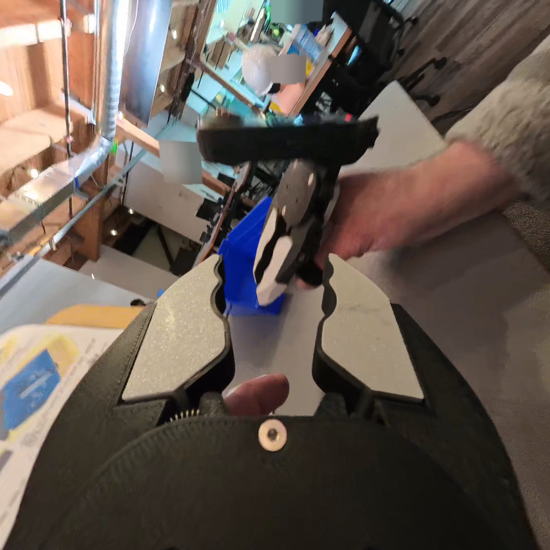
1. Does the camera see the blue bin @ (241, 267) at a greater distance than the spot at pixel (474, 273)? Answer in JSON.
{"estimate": true}
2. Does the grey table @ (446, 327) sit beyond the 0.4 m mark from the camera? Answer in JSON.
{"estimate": false}
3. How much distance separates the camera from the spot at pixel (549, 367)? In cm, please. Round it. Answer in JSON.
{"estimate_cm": 13}
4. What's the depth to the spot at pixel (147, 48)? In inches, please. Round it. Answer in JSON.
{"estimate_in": 131}
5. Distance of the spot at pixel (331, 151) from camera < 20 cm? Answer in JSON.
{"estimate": true}
